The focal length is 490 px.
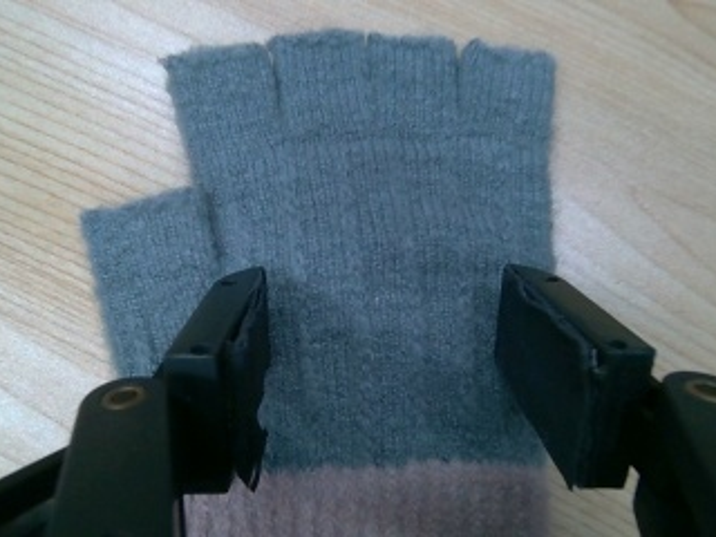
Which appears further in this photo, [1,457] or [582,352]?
[1,457]

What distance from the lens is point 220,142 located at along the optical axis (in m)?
0.116

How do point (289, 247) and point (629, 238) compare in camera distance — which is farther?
point (629, 238)

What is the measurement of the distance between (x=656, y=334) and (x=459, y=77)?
81 millimetres

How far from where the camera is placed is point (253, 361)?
0.081 metres

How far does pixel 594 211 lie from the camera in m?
0.125

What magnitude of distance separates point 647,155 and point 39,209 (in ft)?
0.517

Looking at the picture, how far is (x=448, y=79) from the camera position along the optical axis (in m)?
0.128

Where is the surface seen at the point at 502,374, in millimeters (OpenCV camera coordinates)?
(28, 21, 96)

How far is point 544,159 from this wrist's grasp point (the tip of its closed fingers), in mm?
57

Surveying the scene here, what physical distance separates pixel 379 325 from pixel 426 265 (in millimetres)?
16

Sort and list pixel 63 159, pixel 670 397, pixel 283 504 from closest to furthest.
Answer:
pixel 670 397, pixel 283 504, pixel 63 159

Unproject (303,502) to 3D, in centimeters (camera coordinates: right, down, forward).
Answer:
(-1.1, 4.5, 9.4)

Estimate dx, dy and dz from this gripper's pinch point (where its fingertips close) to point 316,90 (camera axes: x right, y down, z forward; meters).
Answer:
(-0.015, -0.049, 0.003)

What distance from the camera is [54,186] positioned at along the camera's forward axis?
0.400 ft

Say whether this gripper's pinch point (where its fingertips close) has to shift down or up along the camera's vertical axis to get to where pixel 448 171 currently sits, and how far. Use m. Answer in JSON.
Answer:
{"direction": "up", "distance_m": 0.027}

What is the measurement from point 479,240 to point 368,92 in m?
0.043

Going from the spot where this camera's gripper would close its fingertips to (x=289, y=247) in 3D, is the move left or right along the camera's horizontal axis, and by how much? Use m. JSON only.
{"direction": "left", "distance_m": 0.019}

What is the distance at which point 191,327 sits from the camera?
73 millimetres

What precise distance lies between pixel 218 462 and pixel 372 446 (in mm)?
35

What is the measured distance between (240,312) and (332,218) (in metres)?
0.031

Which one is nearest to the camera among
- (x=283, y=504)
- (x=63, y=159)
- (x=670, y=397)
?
(x=670, y=397)

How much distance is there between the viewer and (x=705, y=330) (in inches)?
4.78

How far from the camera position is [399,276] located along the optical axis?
0.099 metres

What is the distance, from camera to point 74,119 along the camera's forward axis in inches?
4.92

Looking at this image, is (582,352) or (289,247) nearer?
(582,352)

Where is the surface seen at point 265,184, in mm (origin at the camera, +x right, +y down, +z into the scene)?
(-20, -18, 103)
